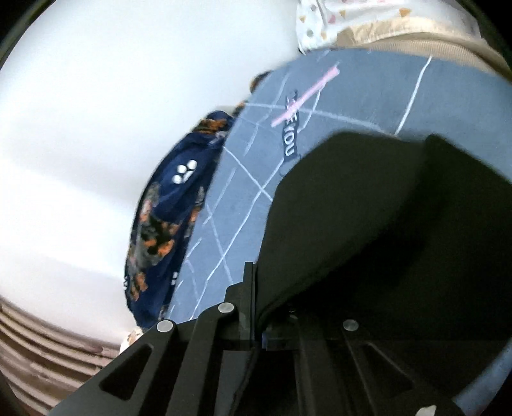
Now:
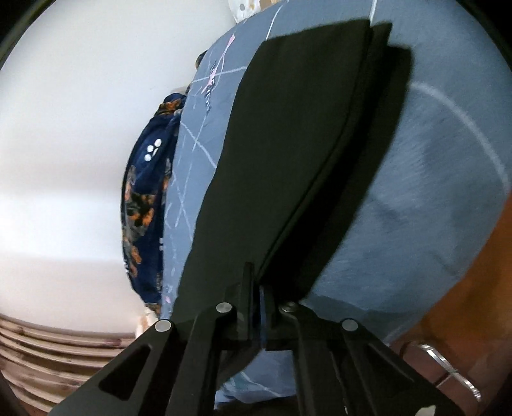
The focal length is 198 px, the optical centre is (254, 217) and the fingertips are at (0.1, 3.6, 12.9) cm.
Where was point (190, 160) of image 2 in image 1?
[248, 208]
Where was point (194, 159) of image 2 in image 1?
[255, 209]
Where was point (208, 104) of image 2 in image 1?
[292, 147]
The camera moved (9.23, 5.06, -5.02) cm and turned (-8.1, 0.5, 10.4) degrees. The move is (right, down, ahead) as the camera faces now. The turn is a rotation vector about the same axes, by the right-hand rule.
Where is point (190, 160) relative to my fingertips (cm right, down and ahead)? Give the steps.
In image 1: (248, 208)
Lens distortion: too large to triangulate
Depth by eye ≈ 31.4 cm
Right of the camera ≈ -10.9 cm
Down from the camera ≈ -9.7 cm
From the fingertips = (right, down, depth) − fingertips = (-10.9, -9.7, 31.4) − (0.1, 3.6, 12.9) = (-11.0, -13.3, 18.5) cm
Between the fingers? no
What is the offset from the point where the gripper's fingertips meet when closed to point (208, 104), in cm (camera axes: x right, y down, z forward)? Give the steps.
In image 1: (292, 147)
Lens distortion: too large to triangulate
Depth by eye ≈ 25.8 cm
Right of the camera ≈ -7.0 cm
Down from the camera ≈ -17.1 cm
From the fingertips = (right, down, depth) − fingertips = (-7.0, -17.1, 25.8) − (0.1, 3.6, 12.9) = (-7.1, -20.7, 12.9) cm
Between the fingers? no
